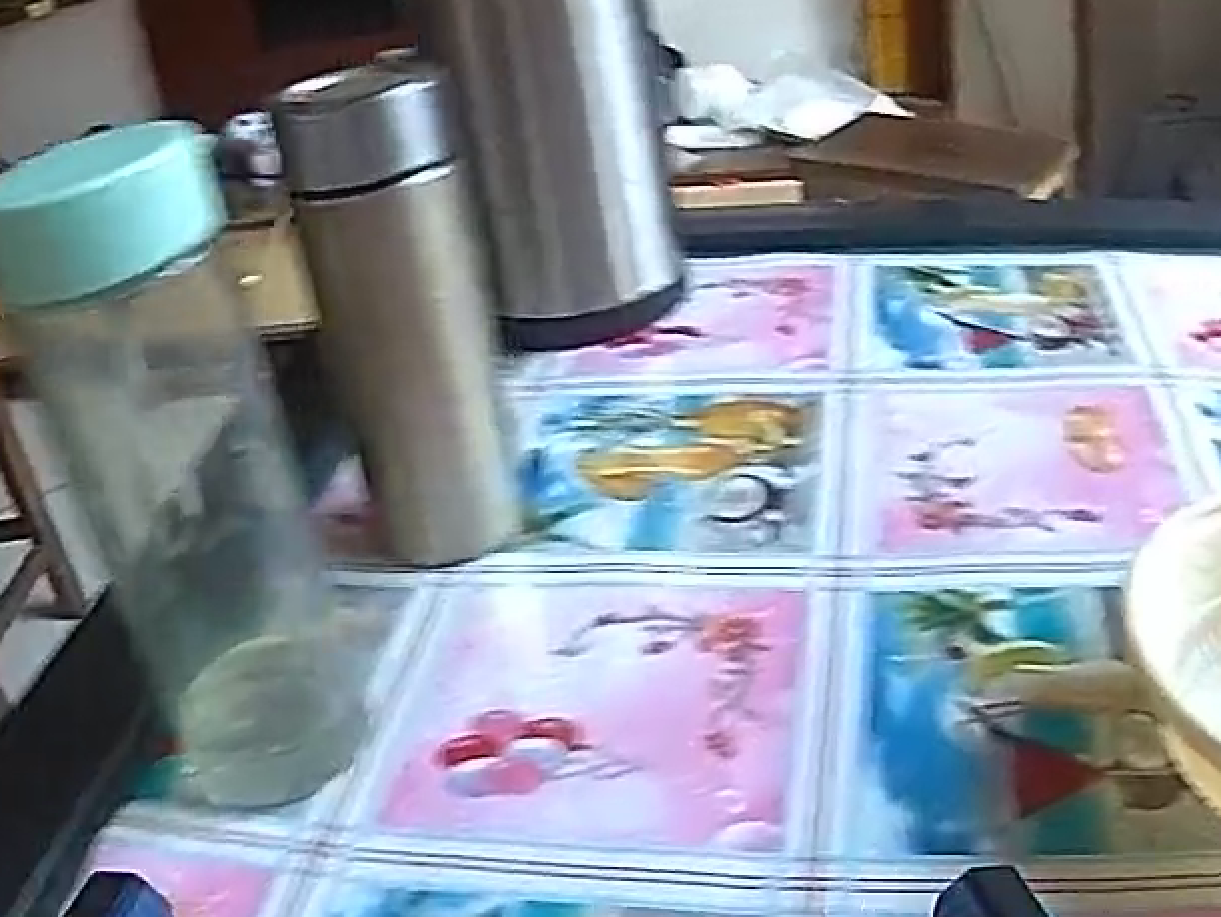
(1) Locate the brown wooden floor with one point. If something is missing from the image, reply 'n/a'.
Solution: n/a
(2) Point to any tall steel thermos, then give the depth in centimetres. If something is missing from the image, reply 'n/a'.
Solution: 529,43, 54.9 cm
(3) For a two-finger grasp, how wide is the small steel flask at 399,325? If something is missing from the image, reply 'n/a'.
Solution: 6.1 cm
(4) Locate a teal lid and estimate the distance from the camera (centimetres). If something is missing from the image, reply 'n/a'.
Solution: 105,215, 27.8 cm
